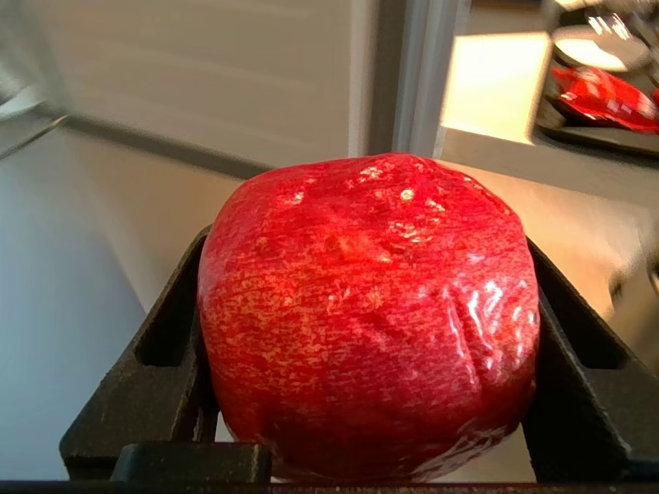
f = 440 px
Depth to the spot at pixel (376, 141), please.
(a) 0.10m
(b) 0.64m
(c) 0.19m
(d) 0.35m
(d) 0.35m
Camera distance of the spot at pixel (569, 159)?
(a) 0.43m
(b) 0.62m
(a) 0.43m
Camera distance of the spot at pixel (640, 166)?
(a) 0.63m
(b) 1.51m
(c) 0.98m
(d) 0.41m
(d) 0.41m
How far off is the spot at pixel (76, 194) from whoever took this picture?
(a) 0.44m
(b) 0.16m
(c) 0.31m
(d) 0.22m
(a) 0.44m
How much distance separates the camera from the spot at pixel (567, 174)?
(a) 0.44m
(b) 0.31m
(c) 0.62m
(d) 0.88m
(a) 0.44m
Checking: how far is the spot at pixel (566, 162) from my camera right now?
(a) 0.95m
(b) 2.07m
(c) 0.43m
(c) 0.43m
How far away does the spot at pixel (84, 119) sit from the point where this was shot?
(a) 1.95m
(b) 0.97m
(c) 0.24m
(d) 0.48m
(d) 0.48m
